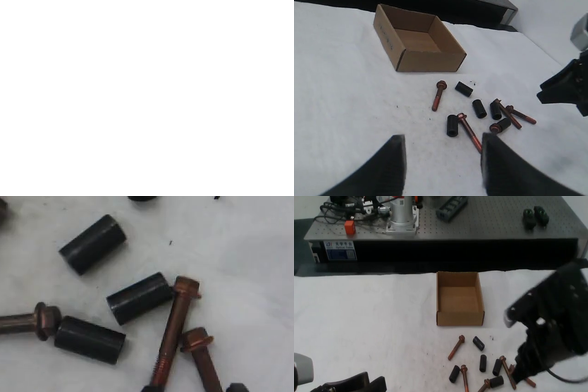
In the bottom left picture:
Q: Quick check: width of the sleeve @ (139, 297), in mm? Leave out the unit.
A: 17
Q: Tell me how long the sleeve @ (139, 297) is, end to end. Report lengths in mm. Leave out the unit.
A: 34
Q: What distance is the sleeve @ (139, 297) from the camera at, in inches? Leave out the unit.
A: 7.5
